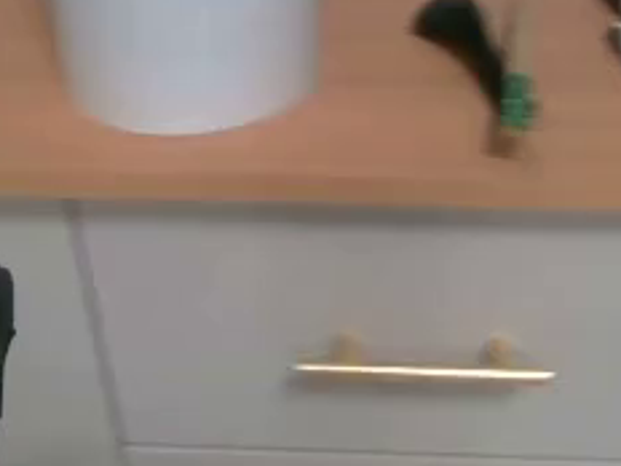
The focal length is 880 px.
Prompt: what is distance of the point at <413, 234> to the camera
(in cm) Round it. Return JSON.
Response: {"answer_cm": 50}

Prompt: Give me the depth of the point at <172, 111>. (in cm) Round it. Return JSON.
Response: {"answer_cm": 47}

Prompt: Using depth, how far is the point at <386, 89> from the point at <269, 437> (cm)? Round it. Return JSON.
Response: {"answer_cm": 26}

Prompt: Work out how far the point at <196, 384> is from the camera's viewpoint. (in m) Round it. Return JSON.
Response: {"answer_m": 0.59}

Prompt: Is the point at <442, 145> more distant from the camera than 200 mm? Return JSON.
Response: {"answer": true}

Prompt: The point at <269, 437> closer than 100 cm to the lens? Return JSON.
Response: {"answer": true}

